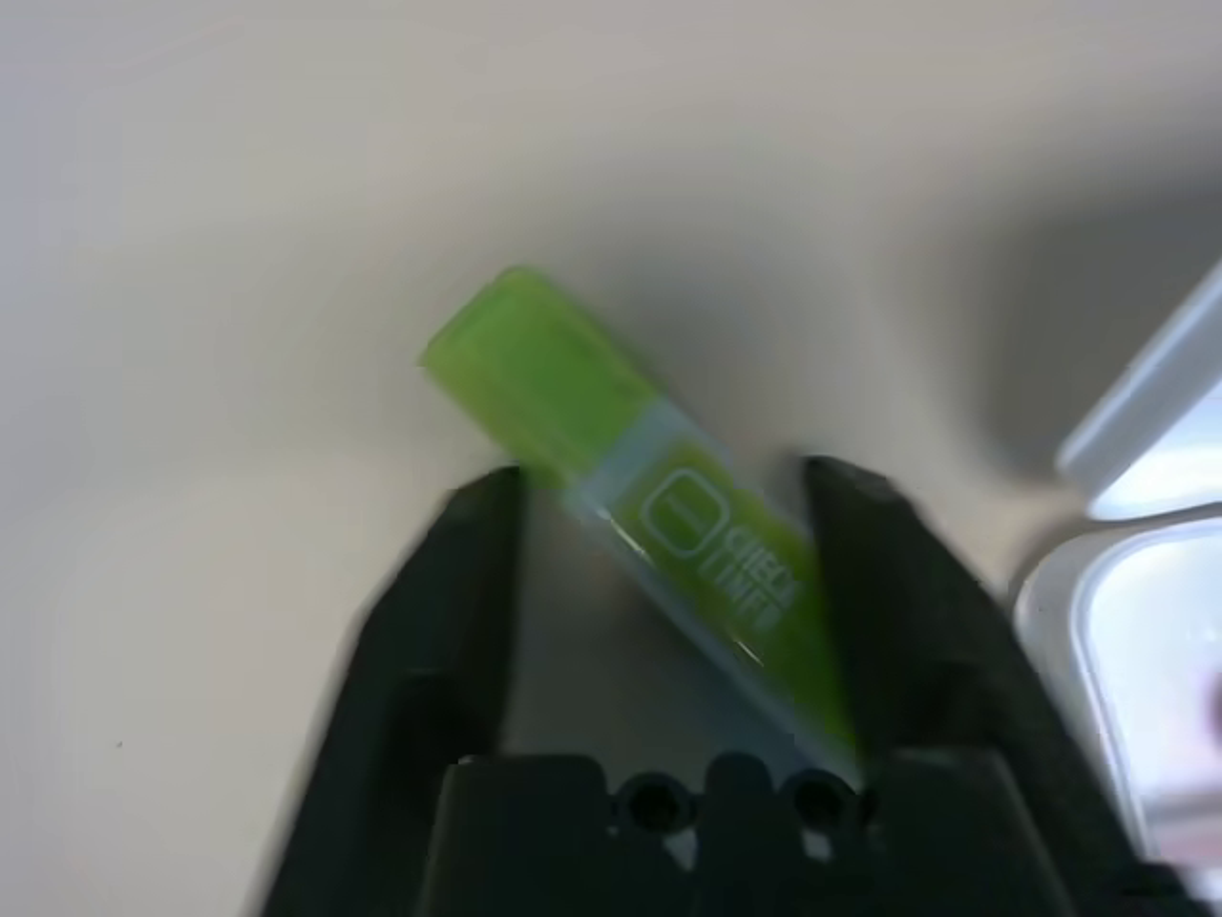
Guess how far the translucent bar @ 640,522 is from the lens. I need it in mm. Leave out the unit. 119
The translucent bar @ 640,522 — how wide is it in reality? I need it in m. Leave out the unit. 0.022
